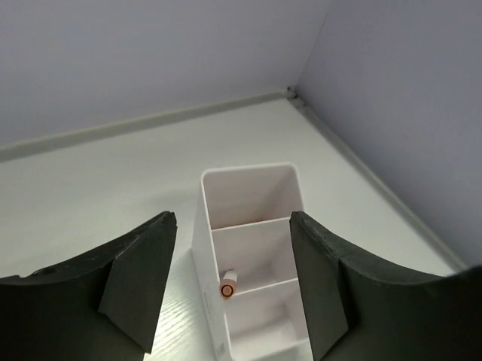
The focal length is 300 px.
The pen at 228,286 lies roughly 11 cm from the fingertips.
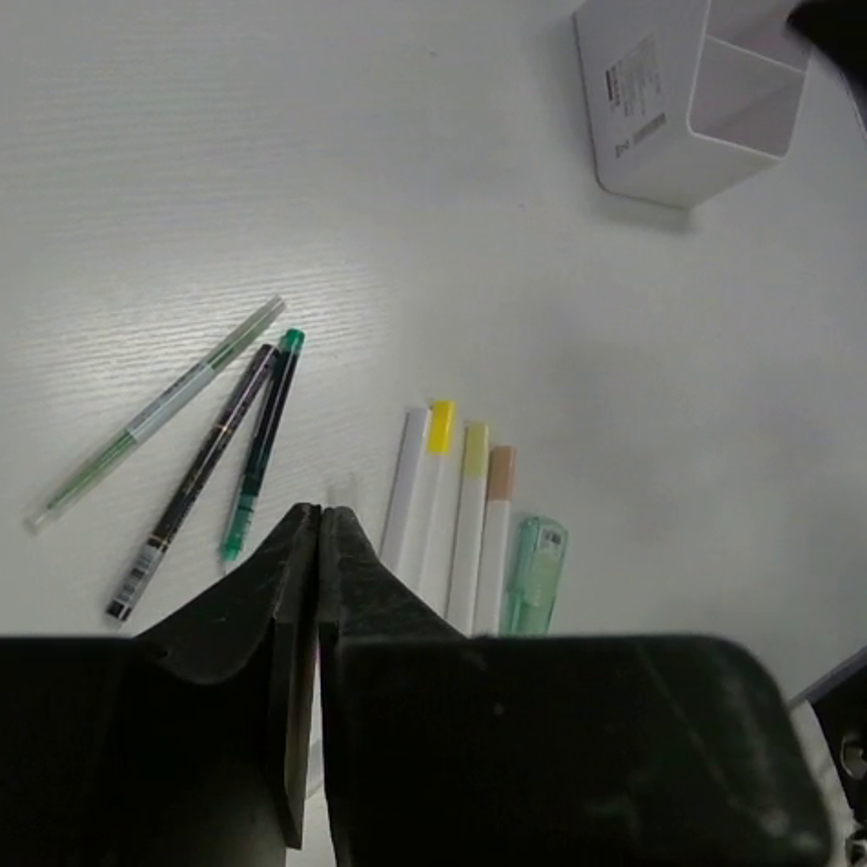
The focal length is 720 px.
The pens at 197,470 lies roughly 18 cm from the fingertips.
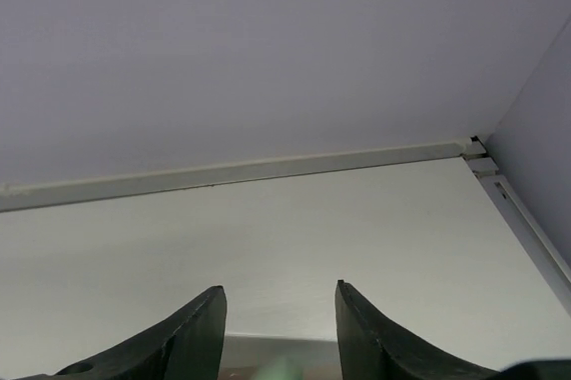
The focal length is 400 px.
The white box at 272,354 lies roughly 5 cm from the fingertips.
